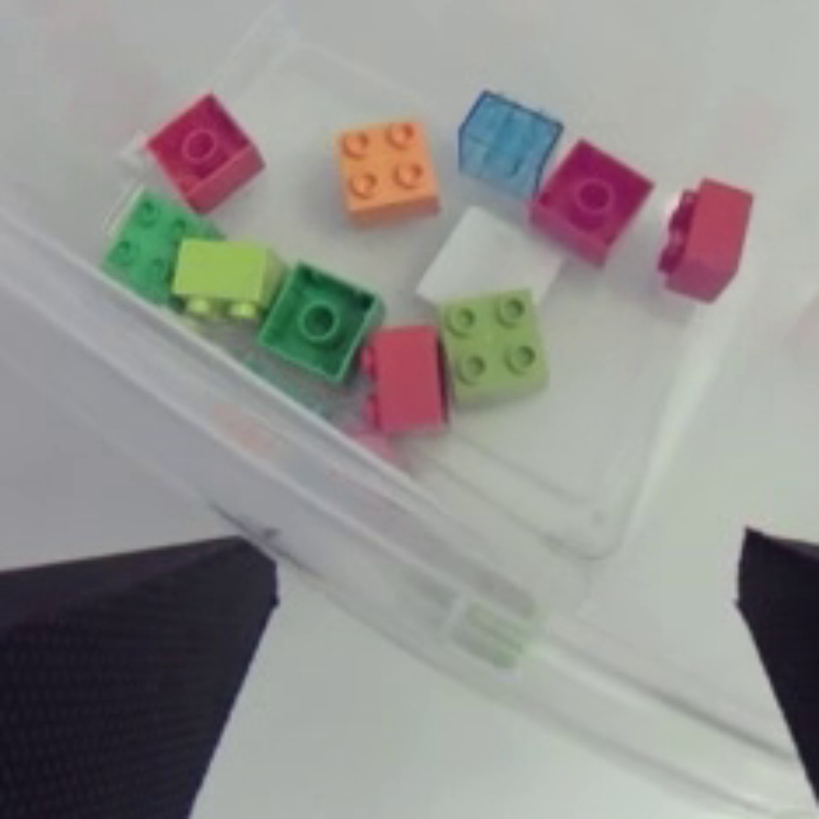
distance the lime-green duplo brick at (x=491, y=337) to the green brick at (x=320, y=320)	5.7 centimeters
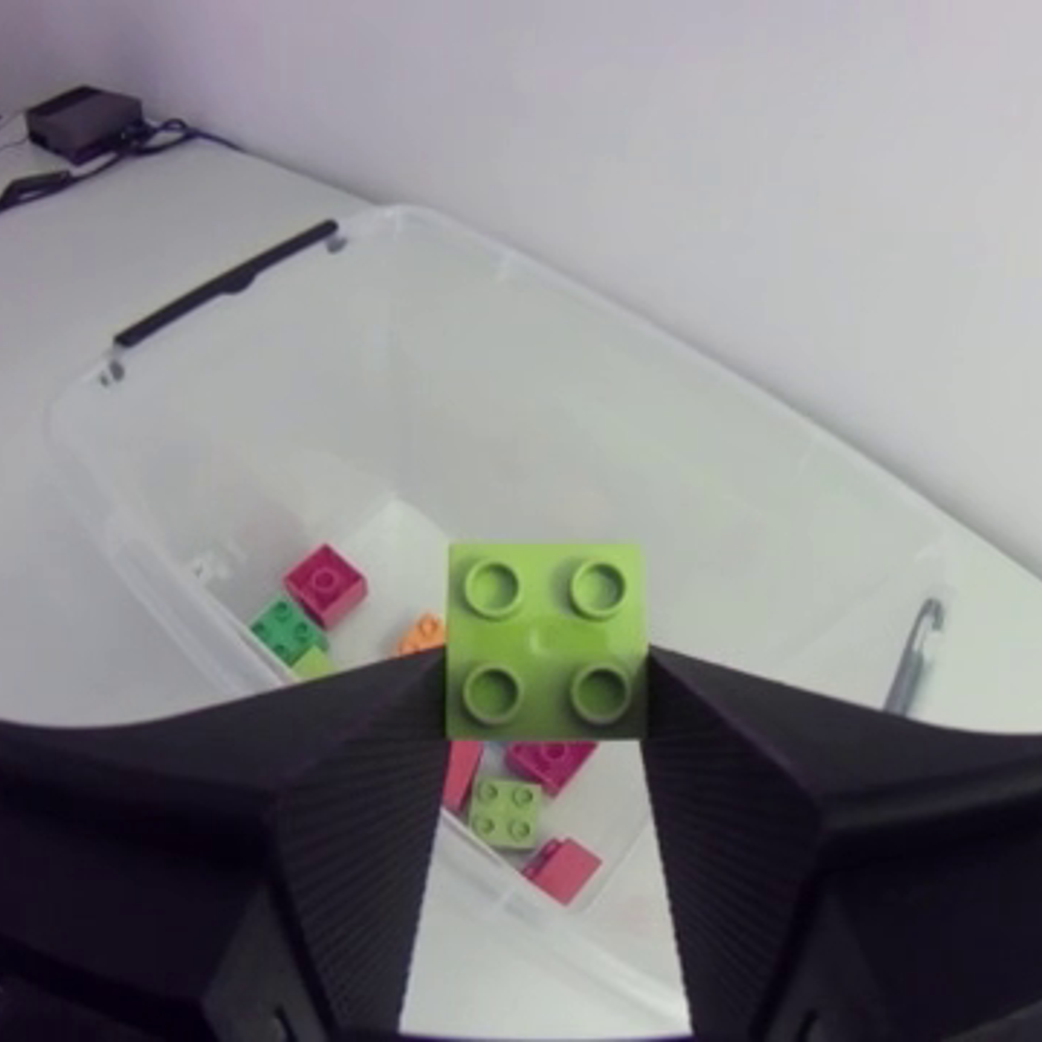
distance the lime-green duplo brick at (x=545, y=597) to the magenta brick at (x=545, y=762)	21.3 centimeters
